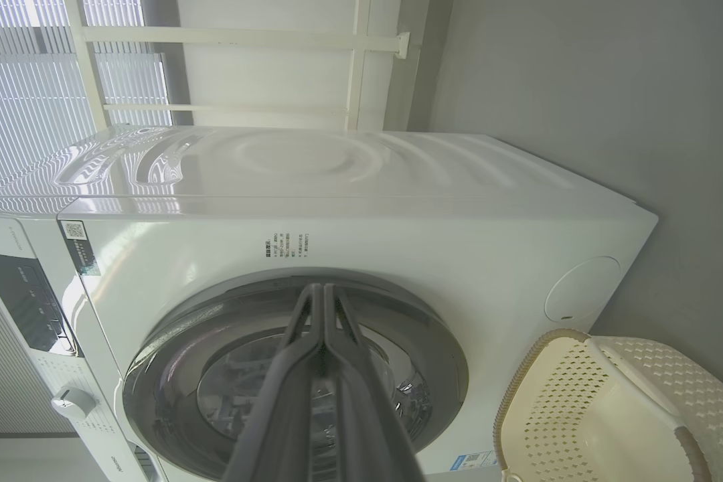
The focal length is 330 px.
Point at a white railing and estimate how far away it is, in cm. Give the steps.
Location: (357, 42)
Edges: (78, 65), (363, 65)
Size in the image = 363 - 78 = 285 px
True size ≈ 93.8 cm
Distance = focal length · true size / size in the image = 330 · 93.8 / 285 = 108.6 cm
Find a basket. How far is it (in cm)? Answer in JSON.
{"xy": [616, 414], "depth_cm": 46.0}
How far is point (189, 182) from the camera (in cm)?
43.5
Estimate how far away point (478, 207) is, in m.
0.40
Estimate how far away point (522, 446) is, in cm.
52.5
